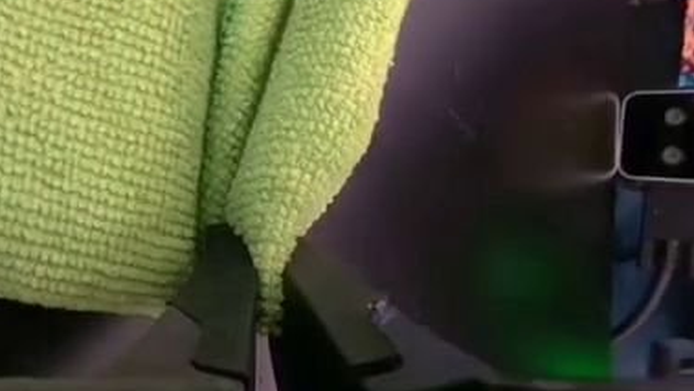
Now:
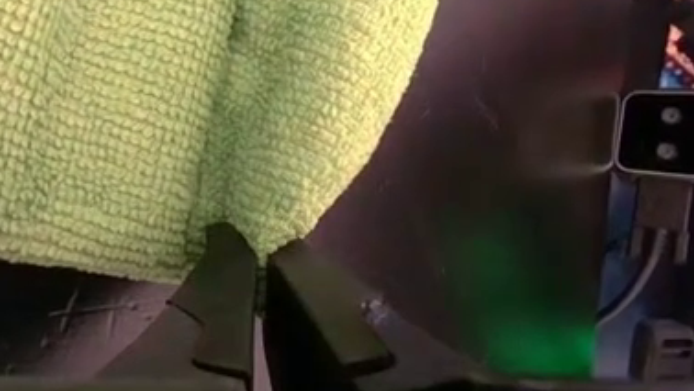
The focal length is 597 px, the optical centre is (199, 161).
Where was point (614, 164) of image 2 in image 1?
[616, 170]
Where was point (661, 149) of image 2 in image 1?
[667, 153]
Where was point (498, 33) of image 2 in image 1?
[479, 33]
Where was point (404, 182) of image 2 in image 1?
[371, 200]
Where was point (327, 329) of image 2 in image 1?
on the gripper
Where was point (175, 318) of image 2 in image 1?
on the gripper
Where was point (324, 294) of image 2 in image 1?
on the gripper
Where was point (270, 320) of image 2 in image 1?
on the gripper
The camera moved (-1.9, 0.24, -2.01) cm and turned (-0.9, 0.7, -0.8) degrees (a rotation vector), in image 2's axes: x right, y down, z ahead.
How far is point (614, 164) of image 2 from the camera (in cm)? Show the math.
Match in image 1: (616, 170)
Lens distortion: small
Without the rotation = (616, 170) rotated by (0.9, -0.7, 0.8) degrees = (605, 166)
Shift in x = 605 - 614 = -9 px, too small to triangulate
Depth ~ 31.6 cm
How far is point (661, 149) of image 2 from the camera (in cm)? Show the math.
Match in image 1: (667, 153)
Lens distortion: too large to triangulate
Depth ~ 30.1 cm
